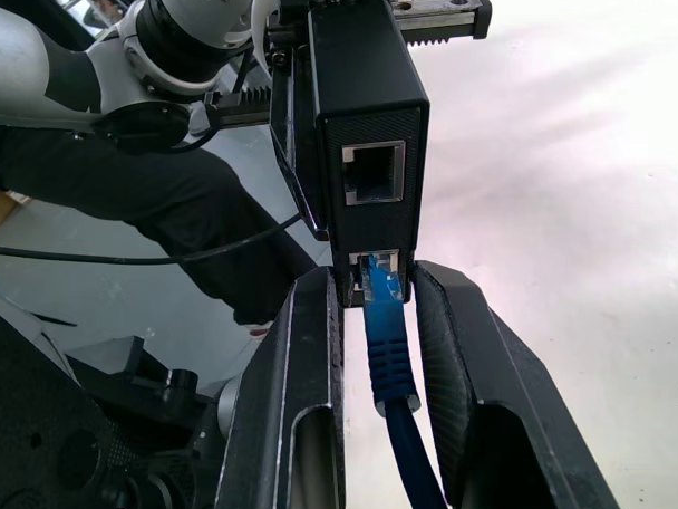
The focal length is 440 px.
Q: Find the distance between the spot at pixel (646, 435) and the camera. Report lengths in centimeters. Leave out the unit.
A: 15.8
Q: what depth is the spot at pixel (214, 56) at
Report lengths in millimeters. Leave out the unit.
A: 245
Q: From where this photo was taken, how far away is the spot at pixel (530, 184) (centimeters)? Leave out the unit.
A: 24.1
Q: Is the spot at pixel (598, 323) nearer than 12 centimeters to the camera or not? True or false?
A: False.
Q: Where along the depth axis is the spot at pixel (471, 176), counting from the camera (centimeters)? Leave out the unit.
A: 26.0
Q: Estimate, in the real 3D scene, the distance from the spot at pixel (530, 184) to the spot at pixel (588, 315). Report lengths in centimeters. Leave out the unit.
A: 8.2
